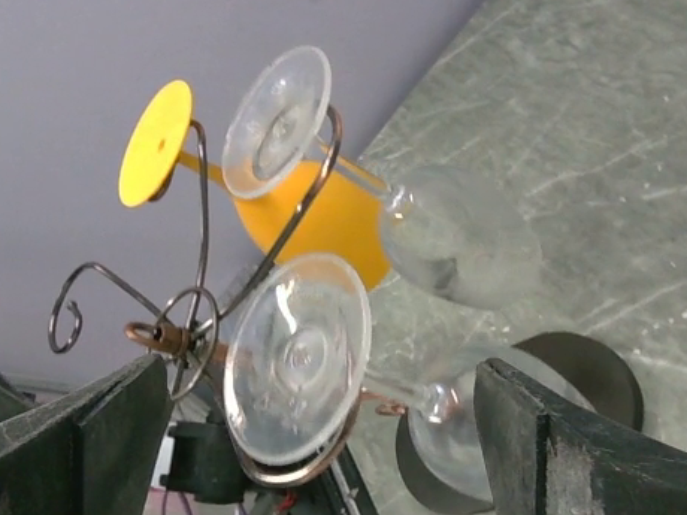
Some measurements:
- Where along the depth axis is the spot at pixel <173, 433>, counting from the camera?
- It's about 55.2 centimetres away.
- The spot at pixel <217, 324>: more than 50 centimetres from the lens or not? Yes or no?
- no
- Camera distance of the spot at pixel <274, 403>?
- Around 18.8 centimetres.
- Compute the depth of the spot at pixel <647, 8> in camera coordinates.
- Close to 51.7 centimetres.
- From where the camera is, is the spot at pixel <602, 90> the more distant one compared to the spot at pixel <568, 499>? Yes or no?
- yes
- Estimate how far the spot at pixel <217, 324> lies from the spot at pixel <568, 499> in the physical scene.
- Roughly 20.2 centimetres.
